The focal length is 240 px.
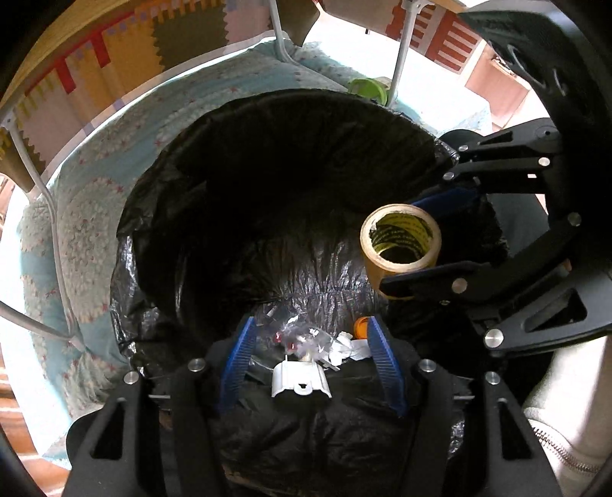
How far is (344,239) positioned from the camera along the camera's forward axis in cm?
26.9

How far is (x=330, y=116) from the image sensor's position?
0.463ft

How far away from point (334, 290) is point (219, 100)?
14.79 inches

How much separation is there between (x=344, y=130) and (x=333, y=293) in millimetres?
170

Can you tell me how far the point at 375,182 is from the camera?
0.192 meters

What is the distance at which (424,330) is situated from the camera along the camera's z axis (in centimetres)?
18.7

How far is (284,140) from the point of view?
0.150m

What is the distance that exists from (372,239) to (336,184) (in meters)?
0.093

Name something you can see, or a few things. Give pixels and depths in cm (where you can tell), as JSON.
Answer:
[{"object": "black trash bag", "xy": [267, 111], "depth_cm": 12.3}, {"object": "colourful patterned mat", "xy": [126, 50]}, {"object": "orange cap", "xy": [362, 328]}, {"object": "white plastic bracket", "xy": [300, 378], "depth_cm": 19.4}, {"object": "light blue quilt", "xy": [95, 190]}]

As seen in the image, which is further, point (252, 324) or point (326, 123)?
point (326, 123)

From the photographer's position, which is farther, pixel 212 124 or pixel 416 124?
pixel 416 124

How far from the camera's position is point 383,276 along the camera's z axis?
0.121 m

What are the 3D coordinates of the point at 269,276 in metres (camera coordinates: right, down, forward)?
(-0.046, 0.016, 0.246)

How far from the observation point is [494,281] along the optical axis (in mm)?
70

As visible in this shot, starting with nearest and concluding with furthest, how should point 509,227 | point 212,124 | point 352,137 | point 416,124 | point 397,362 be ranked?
point 397,362 < point 212,124 < point 416,124 < point 352,137 < point 509,227

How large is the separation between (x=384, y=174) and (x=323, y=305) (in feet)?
0.492

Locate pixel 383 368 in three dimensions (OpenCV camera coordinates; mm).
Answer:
(30, 45, 88)

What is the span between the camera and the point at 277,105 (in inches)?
4.83
